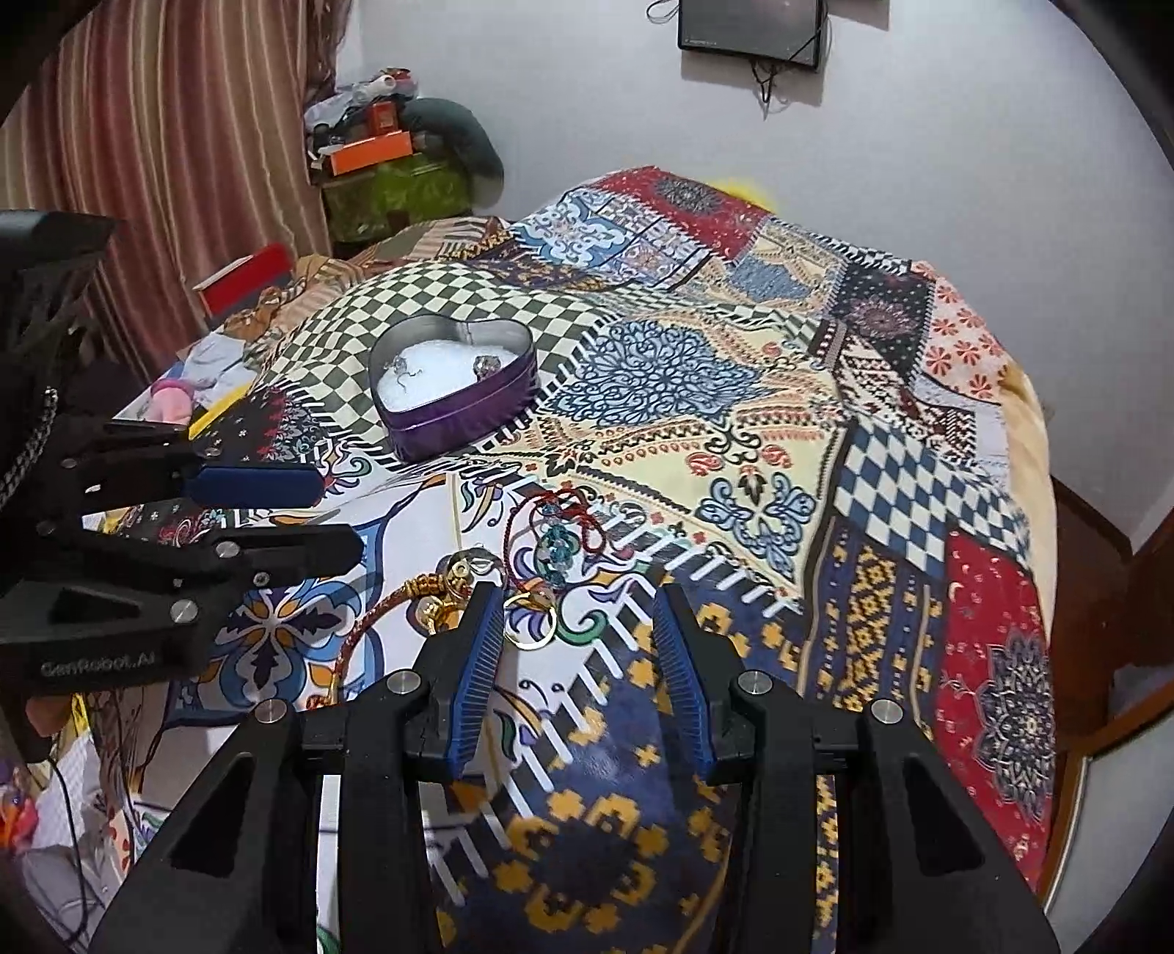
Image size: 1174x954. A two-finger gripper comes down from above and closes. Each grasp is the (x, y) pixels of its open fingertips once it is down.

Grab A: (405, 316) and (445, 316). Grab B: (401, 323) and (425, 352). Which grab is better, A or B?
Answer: B

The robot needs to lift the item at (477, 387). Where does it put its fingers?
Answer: [[363, 354], [405, 356]]

